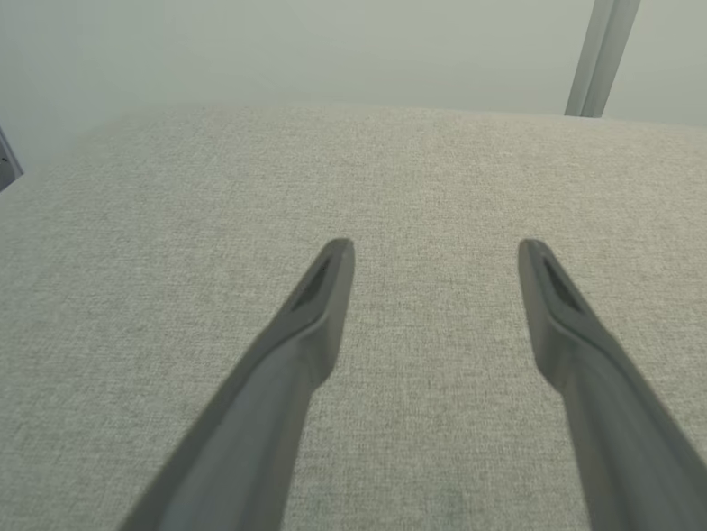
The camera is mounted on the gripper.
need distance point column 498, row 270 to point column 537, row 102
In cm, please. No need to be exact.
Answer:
59
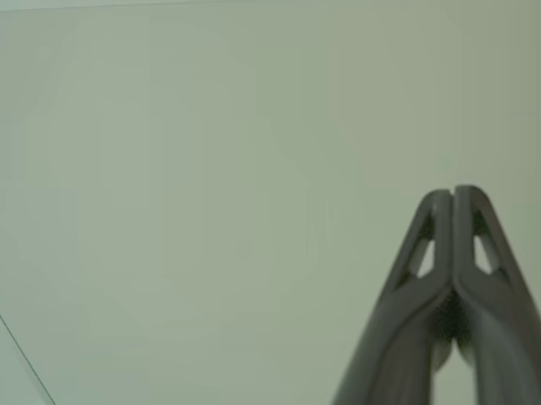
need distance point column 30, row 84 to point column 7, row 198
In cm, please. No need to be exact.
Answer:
19
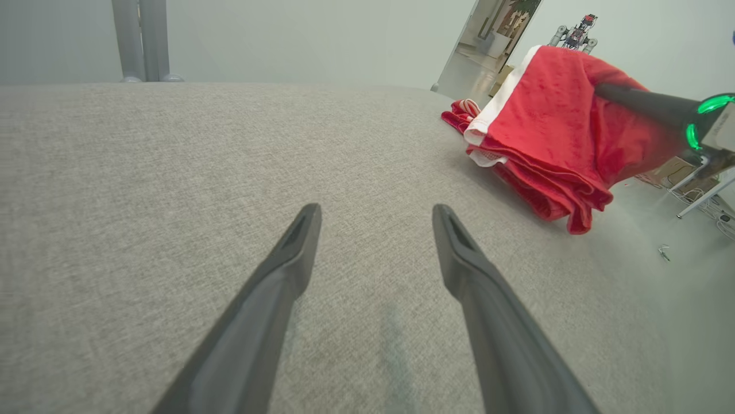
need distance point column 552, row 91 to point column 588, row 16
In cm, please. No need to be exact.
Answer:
339
